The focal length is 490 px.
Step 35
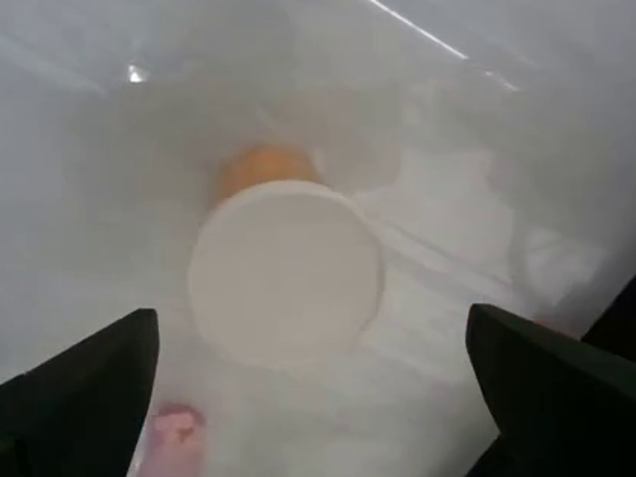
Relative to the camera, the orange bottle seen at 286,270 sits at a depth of 10.9 cm.
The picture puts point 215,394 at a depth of 19.8 cm.
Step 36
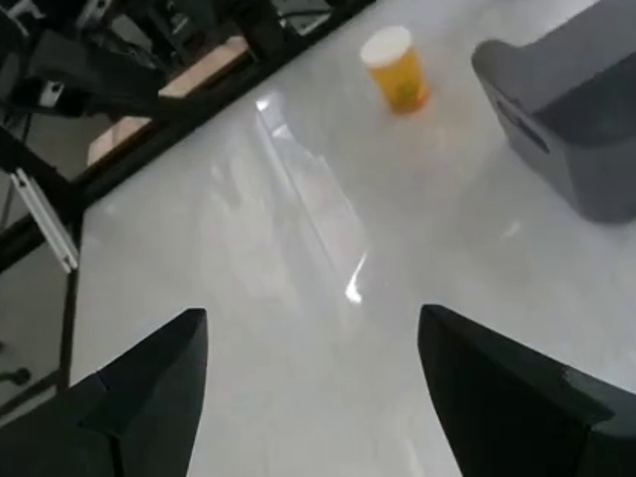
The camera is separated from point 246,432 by 35.8 cm.
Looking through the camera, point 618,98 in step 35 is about 17.1 cm away.
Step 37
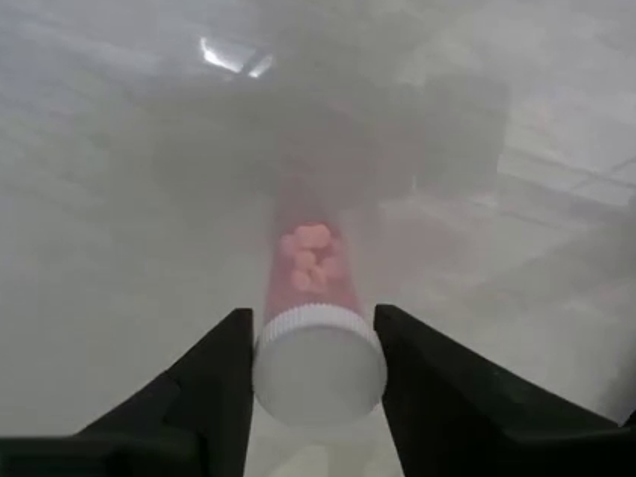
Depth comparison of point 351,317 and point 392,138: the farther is point 392,138.
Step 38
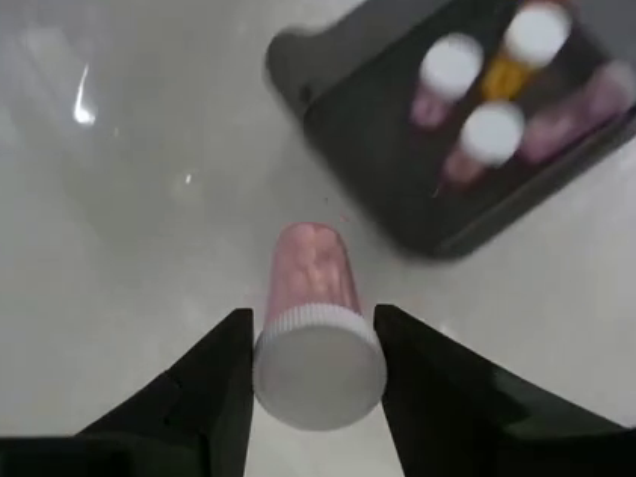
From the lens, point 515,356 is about 28.7 cm away.
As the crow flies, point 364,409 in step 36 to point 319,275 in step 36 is 12.3 cm.
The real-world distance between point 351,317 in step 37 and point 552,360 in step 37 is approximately 11.7 cm.
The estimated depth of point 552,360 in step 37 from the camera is 17.3 cm.
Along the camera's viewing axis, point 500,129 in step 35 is 17.0 cm out.
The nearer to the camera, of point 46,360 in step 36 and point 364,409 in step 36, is point 364,409 in step 36.
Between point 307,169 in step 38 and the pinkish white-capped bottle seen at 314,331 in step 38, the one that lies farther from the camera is point 307,169 in step 38.
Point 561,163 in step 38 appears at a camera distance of 29.9 cm.
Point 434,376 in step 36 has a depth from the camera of 9.9 cm.
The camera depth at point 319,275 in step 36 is 41.2 cm.
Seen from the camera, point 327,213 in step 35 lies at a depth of 10.6 cm.
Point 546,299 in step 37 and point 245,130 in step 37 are 10.9 cm apart.
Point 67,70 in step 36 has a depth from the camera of 25.5 cm.
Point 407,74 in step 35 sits 16.0 cm from the camera.
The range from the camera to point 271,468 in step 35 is 21.6 cm.
